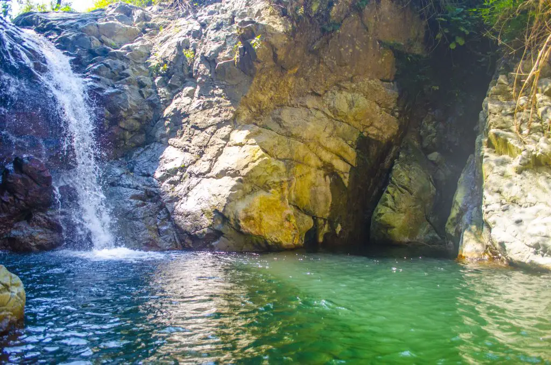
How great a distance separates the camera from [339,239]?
480 inches

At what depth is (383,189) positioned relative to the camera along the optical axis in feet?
42.1

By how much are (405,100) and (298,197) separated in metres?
5.84

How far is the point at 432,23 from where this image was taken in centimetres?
1354

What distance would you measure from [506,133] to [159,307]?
9.47 metres

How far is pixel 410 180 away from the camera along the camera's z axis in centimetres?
1261

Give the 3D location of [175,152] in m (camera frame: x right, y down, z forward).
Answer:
(-3.63, -1.10, 12.58)

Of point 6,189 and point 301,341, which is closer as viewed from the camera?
point 301,341

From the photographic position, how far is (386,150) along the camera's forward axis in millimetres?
12961

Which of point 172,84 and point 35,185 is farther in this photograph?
point 172,84

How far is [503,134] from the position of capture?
30.5 feet

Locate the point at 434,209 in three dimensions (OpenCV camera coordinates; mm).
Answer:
(5781, 968, 12586)

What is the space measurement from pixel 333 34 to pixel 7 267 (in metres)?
12.3

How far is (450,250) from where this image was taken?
1065cm

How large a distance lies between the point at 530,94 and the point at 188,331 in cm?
1023

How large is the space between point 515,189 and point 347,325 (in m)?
6.57

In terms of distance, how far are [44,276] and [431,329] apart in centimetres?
692

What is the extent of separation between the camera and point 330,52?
13.1 m

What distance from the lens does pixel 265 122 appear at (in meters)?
12.2

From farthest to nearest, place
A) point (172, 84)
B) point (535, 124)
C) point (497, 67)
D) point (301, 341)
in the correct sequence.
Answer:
point (172, 84), point (497, 67), point (535, 124), point (301, 341)

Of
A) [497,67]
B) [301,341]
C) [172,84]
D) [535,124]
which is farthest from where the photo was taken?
[172,84]

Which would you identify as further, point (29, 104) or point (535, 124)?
point (29, 104)

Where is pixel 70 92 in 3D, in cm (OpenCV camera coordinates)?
(-753, -332, 1273)
